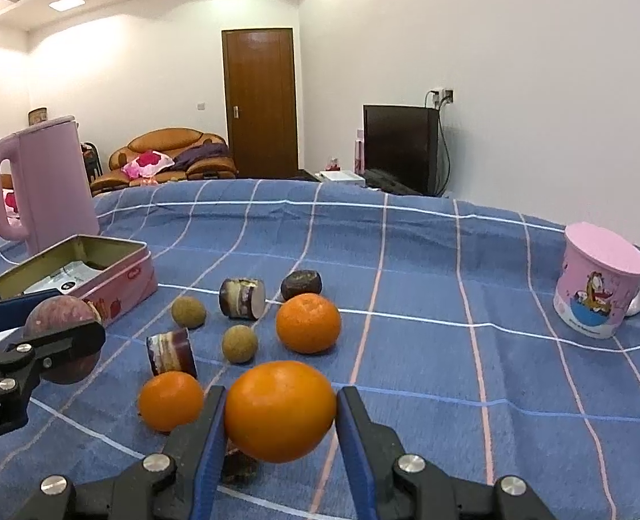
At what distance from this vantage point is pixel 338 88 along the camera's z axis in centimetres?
298.0

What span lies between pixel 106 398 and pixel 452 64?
180.8 centimetres

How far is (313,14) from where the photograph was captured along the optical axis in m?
3.263

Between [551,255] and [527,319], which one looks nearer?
[527,319]

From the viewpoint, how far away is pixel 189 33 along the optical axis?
3488 millimetres

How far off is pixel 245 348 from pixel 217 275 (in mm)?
147

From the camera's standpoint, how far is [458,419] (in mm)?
185

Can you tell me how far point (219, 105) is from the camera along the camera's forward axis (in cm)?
397.7

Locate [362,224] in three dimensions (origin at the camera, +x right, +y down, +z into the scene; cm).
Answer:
(5.2, -4.3, 41.8)

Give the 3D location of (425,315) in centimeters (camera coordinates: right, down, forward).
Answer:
(9.3, 4.6, 29.5)

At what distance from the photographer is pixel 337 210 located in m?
0.432

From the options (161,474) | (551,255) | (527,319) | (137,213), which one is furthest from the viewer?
(137,213)

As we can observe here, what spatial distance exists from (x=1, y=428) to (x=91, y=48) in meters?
4.915

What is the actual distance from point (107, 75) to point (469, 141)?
4157 millimetres

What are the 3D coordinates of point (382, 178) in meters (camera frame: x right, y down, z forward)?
(0.378, -0.487, 2.039)

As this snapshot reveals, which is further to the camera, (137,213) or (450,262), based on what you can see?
(137,213)

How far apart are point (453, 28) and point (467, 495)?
6.030 ft

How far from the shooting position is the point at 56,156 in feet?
1.321

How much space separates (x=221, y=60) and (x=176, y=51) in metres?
0.580

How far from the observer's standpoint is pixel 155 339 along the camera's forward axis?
0.675 feet

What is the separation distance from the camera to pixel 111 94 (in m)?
3.440

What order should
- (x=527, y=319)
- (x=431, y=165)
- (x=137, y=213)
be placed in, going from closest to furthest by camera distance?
(x=527, y=319), (x=137, y=213), (x=431, y=165)

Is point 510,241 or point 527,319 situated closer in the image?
point 527,319
